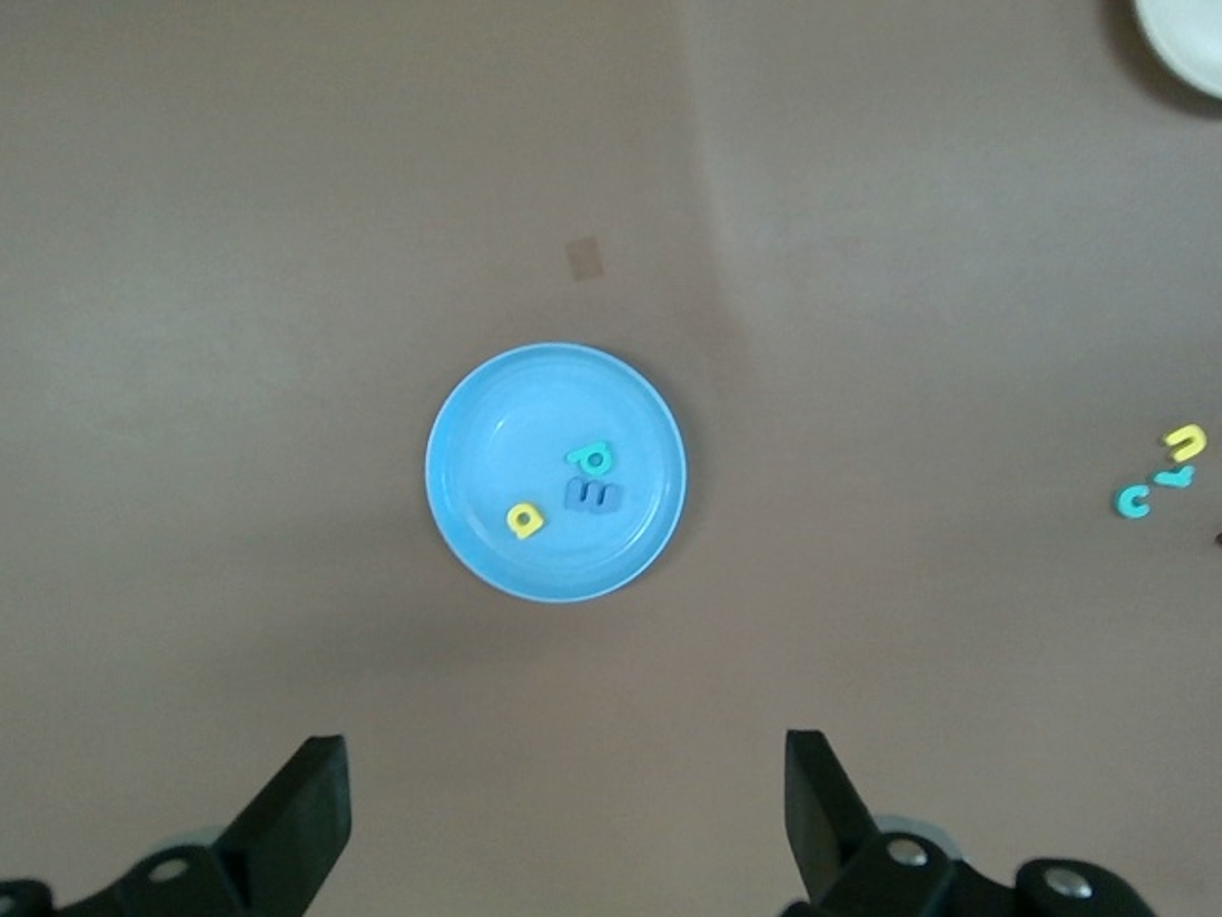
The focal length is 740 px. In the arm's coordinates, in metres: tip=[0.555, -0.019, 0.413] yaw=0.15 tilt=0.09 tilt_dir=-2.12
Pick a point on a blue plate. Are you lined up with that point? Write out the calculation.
Blue plate: at (554, 428)
Spot straight below the gripper: (634, 464)
Gap right in the image ≈ -0.062 m
Gap up in the image ≈ 0.028 m
Image right, in the arm's axes = (cos(yaw), sin(yaw)) = (cos(0.15), sin(0.15)) = (0.989, 0.149)
Image up, in the arm's axes = (-sin(yaw), cos(yaw)) = (-0.149, 0.989)
Move = gap right * image right + gap up * image up = -0.062 * (0.989, 0.149) + 0.028 * (-0.149, 0.989) = (-0.065, 0.018) m
Goal = tip + move = (0.555, -0.019) + (-0.065, 0.018) = (0.490, -0.001) m
Distance to move = sqrt((-0.065)^2 + 0.018^2) = 0.067 m
Lined up (within 0.02 m)? 0.067 >= 0.02, so no
